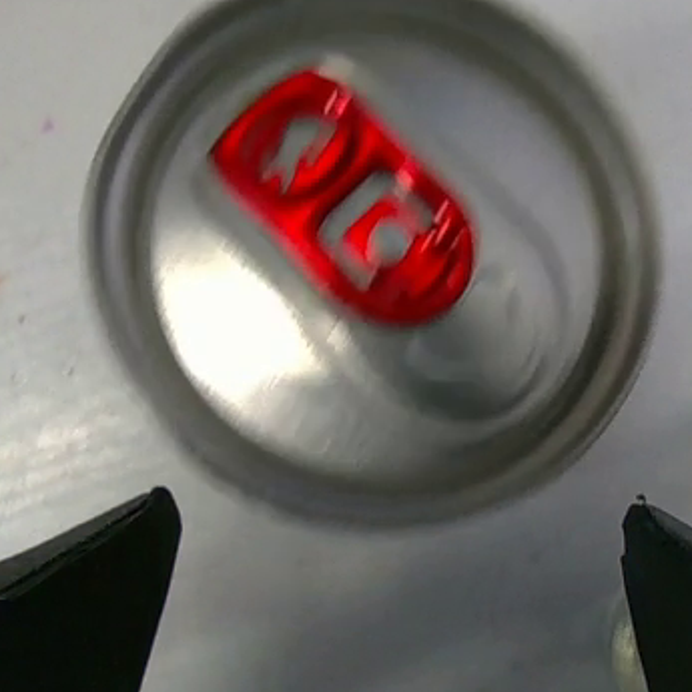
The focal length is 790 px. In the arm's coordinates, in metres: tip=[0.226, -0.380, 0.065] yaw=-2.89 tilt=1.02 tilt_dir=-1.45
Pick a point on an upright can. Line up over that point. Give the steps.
Upright can: at (372, 239)
Going straight down, the gripper lands at: (362, 518)
Offset right in the image: about -0.001 m
Offset up in the image: about 0.068 m
Image right, in the arm's axes = (cos(yaw), sin(yaw)) = (cos(-2.89), sin(-2.89)) = (-0.969, -0.249)
Image up, in the arm's axes = (-sin(yaw), cos(yaw)) = (0.249, -0.969)
Move = offset right * image right + offset up * image up = -0.001 * (-0.969, -0.249) + 0.068 * (0.249, -0.969) = (0.018, -0.066) m
New position = tip + move = (0.226, -0.380) + (0.018, -0.066) = (0.244, -0.446) m
Distance to move = sqrt(0.018^2 + (-0.066)^2) = 0.068 m
Lined up before the move (within 0.02 m)? 0.068 >= 0.02, so no
